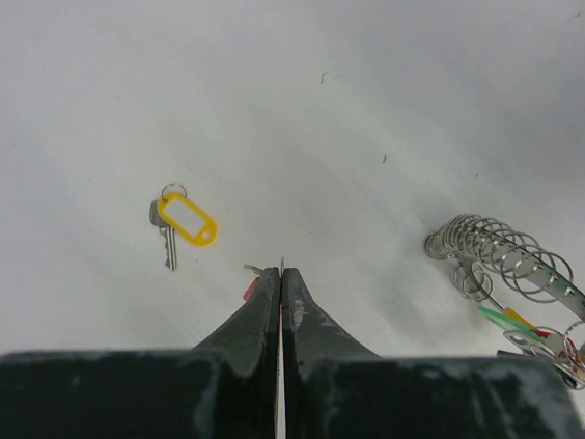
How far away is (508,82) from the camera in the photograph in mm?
312

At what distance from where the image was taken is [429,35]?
12.46 inches

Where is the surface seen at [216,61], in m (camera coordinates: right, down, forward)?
(-0.059, -0.121, 0.311)

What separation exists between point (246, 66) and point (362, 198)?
13.4 cm

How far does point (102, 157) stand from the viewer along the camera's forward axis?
298 millimetres

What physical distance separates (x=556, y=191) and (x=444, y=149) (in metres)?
0.09

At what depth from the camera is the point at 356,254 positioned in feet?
0.95

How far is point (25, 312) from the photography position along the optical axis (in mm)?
280

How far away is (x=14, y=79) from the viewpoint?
0.31 m

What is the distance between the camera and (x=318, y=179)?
0.977 ft

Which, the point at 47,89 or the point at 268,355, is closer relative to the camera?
the point at 268,355

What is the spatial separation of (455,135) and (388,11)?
112mm

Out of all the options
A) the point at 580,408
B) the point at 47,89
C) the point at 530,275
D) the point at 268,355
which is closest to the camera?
the point at 268,355

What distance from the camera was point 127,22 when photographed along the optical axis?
0.32m

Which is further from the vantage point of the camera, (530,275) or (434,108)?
(434,108)

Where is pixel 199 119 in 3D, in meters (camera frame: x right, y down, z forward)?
(-0.070, -0.075, 0.303)

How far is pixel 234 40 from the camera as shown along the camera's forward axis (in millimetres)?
314

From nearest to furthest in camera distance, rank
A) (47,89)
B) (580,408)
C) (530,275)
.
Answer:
(530,275), (580,408), (47,89)

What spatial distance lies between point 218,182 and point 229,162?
0.056 ft

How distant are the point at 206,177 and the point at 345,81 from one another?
0.421 feet

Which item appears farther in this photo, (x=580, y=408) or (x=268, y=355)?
(x=580, y=408)

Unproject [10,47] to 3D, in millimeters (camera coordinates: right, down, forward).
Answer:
(-220, -135, 311)
